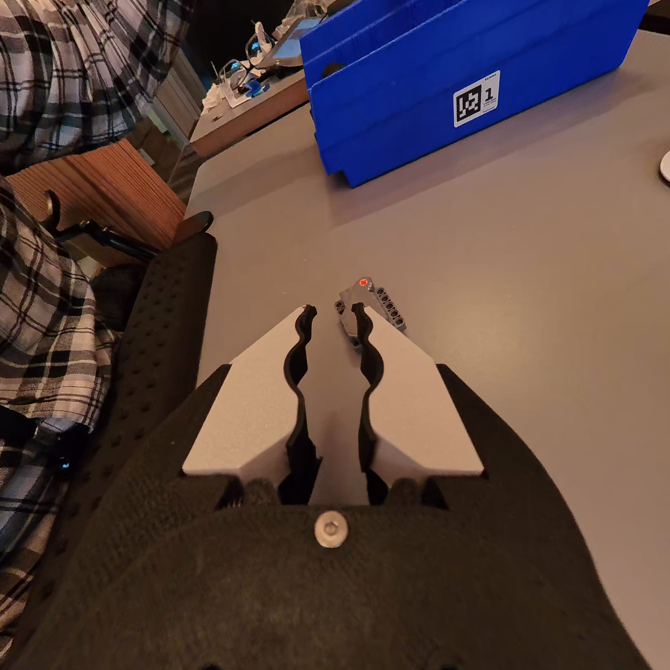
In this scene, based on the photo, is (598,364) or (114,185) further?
(114,185)

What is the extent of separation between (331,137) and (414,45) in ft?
0.293

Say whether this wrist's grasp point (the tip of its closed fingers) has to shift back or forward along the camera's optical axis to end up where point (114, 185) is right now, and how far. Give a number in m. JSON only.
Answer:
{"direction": "forward", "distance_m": 0.363}

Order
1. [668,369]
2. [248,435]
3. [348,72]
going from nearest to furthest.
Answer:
[248,435]
[668,369]
[348,72]

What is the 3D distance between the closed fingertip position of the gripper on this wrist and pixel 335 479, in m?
0.102

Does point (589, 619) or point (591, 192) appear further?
point (591, 192)

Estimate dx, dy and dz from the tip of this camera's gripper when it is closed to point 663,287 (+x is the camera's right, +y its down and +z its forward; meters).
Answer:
(0.181, -0.011, 0.002)

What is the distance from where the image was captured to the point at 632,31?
9.23 inches

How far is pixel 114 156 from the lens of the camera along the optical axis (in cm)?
53.4

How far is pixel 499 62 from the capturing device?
238mm

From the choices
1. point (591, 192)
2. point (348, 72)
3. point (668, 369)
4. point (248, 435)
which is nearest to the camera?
point (248, 435)

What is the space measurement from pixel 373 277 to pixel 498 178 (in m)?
0.140

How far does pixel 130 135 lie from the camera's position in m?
3.111

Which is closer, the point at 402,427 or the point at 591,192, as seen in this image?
the point at 402,427

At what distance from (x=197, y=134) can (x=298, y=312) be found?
66.5cm

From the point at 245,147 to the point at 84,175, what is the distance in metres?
0.276

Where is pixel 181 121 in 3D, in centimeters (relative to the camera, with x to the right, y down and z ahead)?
(-208.2, -289.0, 380.7)

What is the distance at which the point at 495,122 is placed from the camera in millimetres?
282

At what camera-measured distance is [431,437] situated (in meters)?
0.070

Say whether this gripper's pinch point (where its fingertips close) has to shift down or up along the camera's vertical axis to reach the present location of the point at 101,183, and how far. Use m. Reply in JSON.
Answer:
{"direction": "up", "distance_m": 0.255}

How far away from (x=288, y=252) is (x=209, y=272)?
105 millimetres

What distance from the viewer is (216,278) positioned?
0.330 metres

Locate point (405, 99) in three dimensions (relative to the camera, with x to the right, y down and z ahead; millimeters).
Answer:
(63, -210, 250)

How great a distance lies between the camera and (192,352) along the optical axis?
0.867ft

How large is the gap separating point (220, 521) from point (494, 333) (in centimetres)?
17.8

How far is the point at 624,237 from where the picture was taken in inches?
6.96

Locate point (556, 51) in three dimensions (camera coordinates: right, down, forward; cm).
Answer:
(18.8, -24.0, 23.8)
